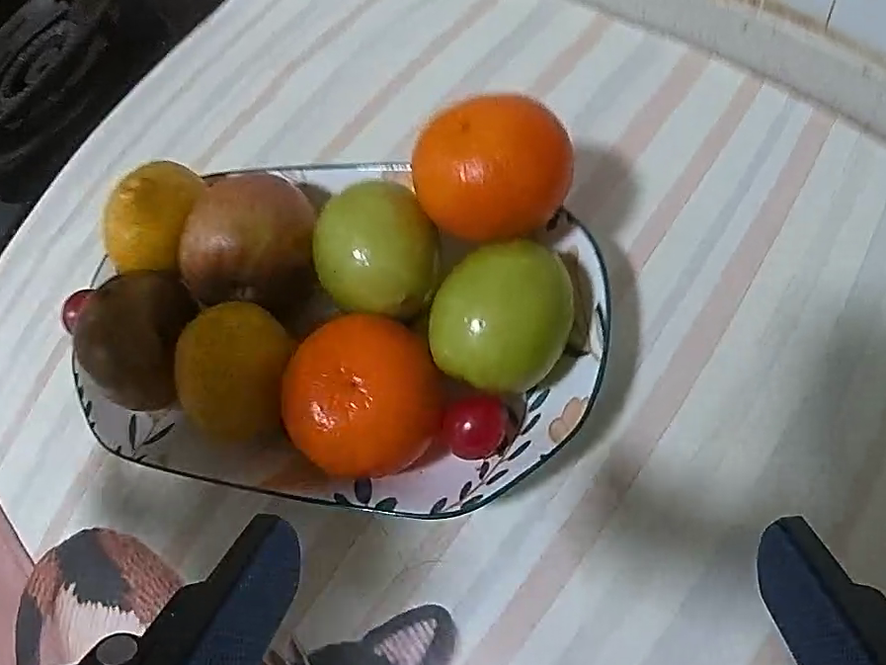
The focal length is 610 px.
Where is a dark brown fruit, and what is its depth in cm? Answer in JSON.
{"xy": [134, 336], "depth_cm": 22.2}
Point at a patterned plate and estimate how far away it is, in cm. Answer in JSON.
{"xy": [581, 413], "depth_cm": 22.5}
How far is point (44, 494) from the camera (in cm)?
26.7
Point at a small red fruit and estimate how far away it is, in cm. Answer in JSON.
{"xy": [474, 424], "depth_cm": 22.7}
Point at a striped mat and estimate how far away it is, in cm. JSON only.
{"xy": [728, 295], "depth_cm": 26.9}
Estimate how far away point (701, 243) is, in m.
0.28
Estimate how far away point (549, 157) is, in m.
0.22
